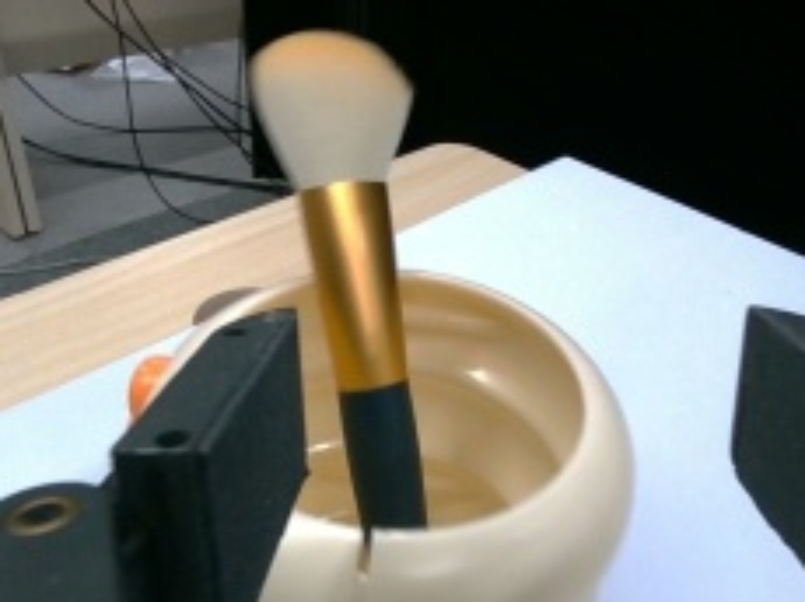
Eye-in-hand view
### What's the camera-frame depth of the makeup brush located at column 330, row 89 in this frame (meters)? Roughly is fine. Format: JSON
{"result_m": 0.17}

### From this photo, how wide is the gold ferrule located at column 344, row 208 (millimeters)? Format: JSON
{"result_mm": 16}

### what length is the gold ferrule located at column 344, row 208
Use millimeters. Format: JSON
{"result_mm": 46}

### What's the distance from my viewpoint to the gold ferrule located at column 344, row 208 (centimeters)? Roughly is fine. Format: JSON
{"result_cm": 17}

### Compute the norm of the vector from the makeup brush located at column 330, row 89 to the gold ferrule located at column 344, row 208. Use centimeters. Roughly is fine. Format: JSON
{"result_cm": 3}

